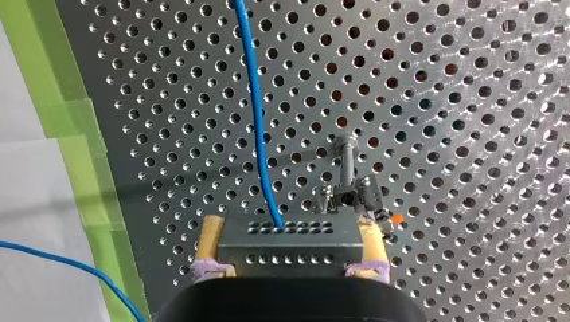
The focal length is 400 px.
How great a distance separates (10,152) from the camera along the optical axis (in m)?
0.35

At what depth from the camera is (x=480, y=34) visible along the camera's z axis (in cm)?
27.7

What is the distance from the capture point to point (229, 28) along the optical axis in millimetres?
297

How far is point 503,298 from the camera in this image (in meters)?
0.32

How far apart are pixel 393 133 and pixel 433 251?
0.10m

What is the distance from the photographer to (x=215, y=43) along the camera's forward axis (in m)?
0.30

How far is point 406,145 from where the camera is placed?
30.2 cm

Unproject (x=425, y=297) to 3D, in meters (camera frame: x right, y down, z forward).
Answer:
(0.113, 0.102, 0.332)

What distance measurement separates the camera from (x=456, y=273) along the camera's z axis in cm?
32.4

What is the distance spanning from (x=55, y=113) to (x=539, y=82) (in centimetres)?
36.8

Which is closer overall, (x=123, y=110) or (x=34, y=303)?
(x=123, y=110)

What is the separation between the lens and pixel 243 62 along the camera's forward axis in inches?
12.10

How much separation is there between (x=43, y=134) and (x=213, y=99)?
15.2cm

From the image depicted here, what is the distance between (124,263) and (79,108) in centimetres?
14.0

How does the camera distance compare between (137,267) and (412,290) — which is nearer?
(412,290)

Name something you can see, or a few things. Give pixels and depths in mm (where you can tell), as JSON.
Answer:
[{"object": "grey perforated connector", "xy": [287, 238]}, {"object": "clip", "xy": [346, 183], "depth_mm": 212}, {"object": "blue cable", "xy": [257, 113]}]

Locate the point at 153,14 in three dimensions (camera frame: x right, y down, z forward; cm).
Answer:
(-9.8, -11.8, 30.2)

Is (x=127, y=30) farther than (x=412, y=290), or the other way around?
(x=412, y=290)
